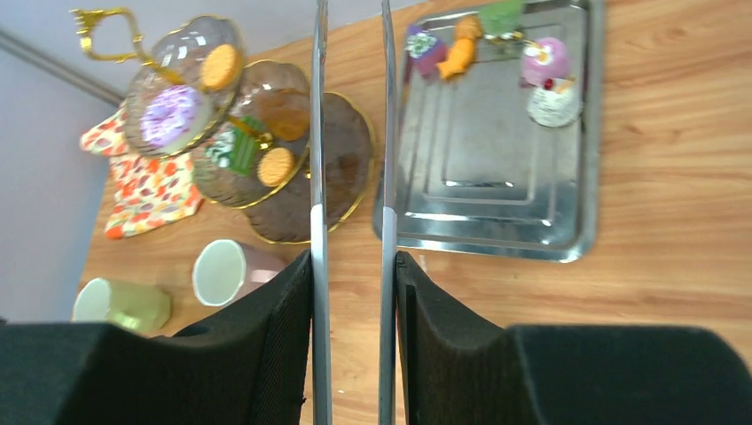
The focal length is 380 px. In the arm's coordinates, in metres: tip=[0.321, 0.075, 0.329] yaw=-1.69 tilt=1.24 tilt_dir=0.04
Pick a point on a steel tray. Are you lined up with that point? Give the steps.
Steel tray: pixel (497, 176)
Going straight down, the gripper lands at: (487, 314)
Error right in the image ≈ 0.027 m
Error up in the image ≈ 0.160 m
Image right, in the arm's axes = (cos(yaw), sin(yaw)) = (cos(-1.69), sin(-1.69)) = (-0.119, -0.993)
Image up, in the arm's axes = (-sin(yaw), cos(yaw)) = (0.993, -0.119)
Move = error right · image right + error up · image up = 0.027 · (-0.119, -0.993) + 0.160 · (0.993, -0.119) = (0.156, -0.046) m
New position = tip + move = (0.321, 0.075) + (0.156, -0.046) = (0.477, 0.029) m
Distance to move = √(0.156² + (-0.046)²) = 0.163 m
Lined up (within 0.02 m)? 0.163 ≥ 0.02, so no
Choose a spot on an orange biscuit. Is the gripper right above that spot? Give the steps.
Orange biscuit: pixel (220, 62)
Going straight down, the gripper lands at: (487, 314)
Error right in the image ≈ -0.192 m
Error up in the image ≈ 0.226 m
Image right, in the arm's axes = (cos(yaw), sin(yaw)) = (cos(-1.69), sin(-1.69)) = (-0.119, -0.993)
Image up, in the arm's axes = (-sin(yaw), cos(yaw)) = (0.993, -0.119)
Move = error right · image right + error up · image up = -0.192 · (-0.119, -0.993) + 0.226 · (0.993, -0.119) = (0.247, 0.164) m
New position = tip + move = (0.321, 0.075) + (0.247, 0.164) = (0.568, 0.239) m
Distance to move = √(0.247² + 0.164²) = 0.296 m
Lined up (within 0.02 m)? 0.296 ≥ 0.02, so no
